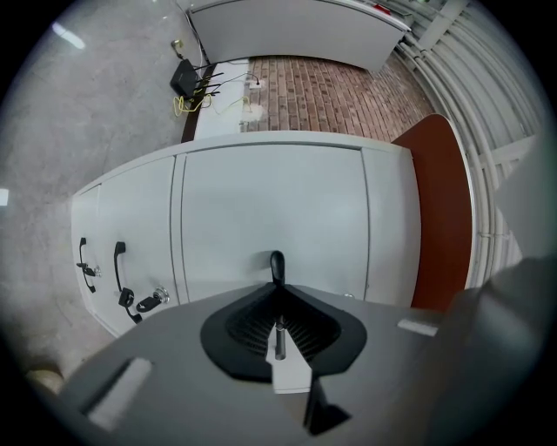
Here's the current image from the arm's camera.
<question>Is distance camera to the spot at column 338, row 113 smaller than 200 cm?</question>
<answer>yep</answer>
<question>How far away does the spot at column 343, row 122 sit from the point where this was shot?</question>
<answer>Looks like 66.6 cm.</answer>
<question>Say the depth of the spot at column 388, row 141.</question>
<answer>It's about 67.1 cm away.</answer>
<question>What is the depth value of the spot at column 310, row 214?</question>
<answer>I'd estimate 11.0 cm.</answer>
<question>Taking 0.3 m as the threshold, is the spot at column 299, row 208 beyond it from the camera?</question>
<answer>nope</answer>
